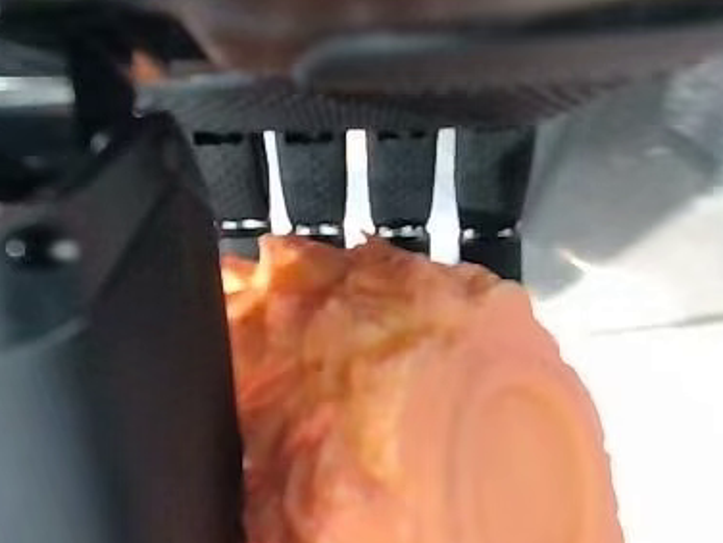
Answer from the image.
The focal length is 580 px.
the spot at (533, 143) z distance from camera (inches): 5.3
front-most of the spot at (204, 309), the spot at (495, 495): spot at (204, 309)
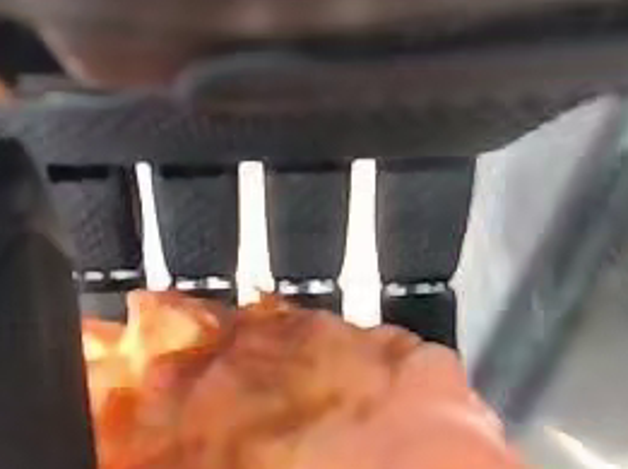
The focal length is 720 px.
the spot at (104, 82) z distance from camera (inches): 2.2
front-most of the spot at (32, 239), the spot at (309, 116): spot at (32, 239)
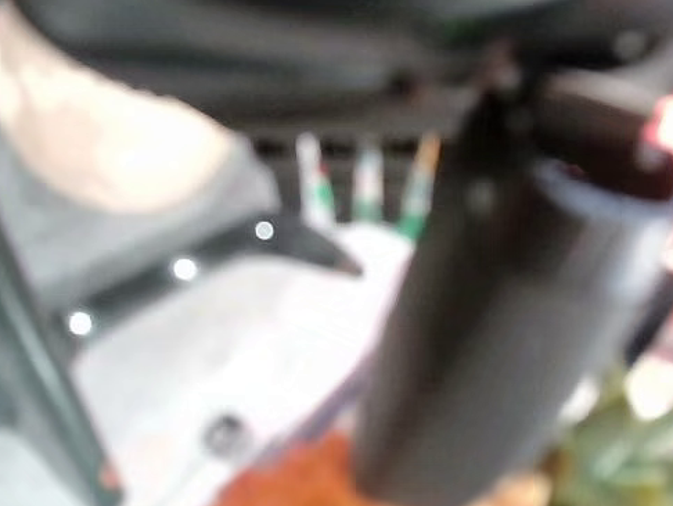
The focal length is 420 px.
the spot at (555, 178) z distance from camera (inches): 1.9
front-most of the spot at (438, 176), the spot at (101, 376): spot at (438, 176)
